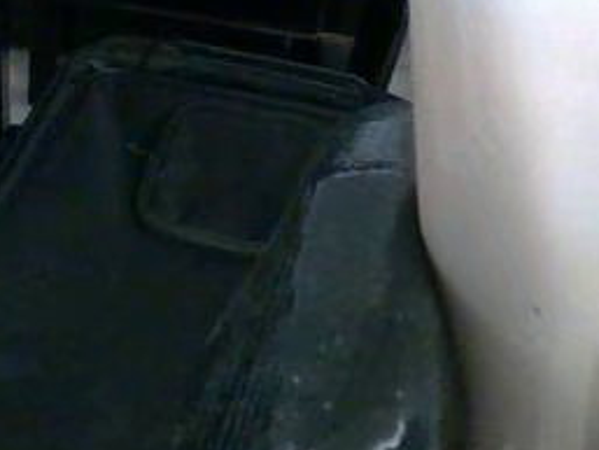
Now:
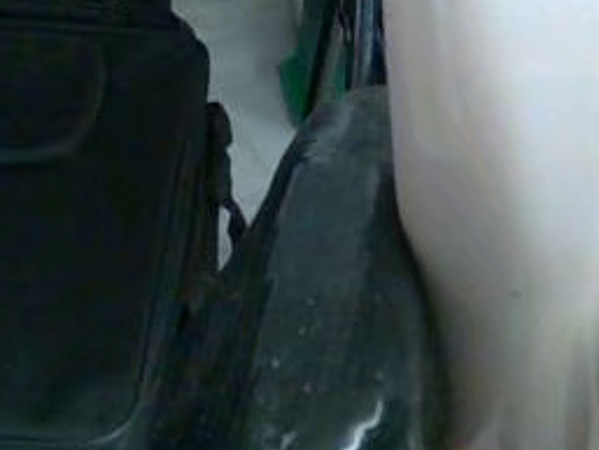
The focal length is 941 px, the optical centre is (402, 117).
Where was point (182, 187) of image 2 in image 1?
hidden
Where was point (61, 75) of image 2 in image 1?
[306, 163]
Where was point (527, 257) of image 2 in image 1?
moved
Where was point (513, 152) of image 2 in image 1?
moved
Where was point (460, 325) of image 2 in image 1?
on the gripper
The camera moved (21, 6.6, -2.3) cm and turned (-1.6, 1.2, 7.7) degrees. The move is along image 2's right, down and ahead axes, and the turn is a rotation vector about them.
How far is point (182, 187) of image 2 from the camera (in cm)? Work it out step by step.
Match in image 1: hidden, so can't triangulate
Estimated depth ≈ 77.0 cm
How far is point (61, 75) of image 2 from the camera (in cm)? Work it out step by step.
Match in image 1: (306, 163)
Lens distortion: small
With the camera's turn undone = (306, 163) rotated by (1.6, -1.2, -7.7) degrees = (292, 151)
Shift in x = 292 - 61 = 231 px
Pixels from centre = 292 - 402 = -110 px
Depth = (focal length × move right - pixels from centre × move ahead) / shift = (941 × 21 - (-110) × (-2.3)) / 231 = (19761 - 253) / 231 = 19508 / 231 = 84.5 cm
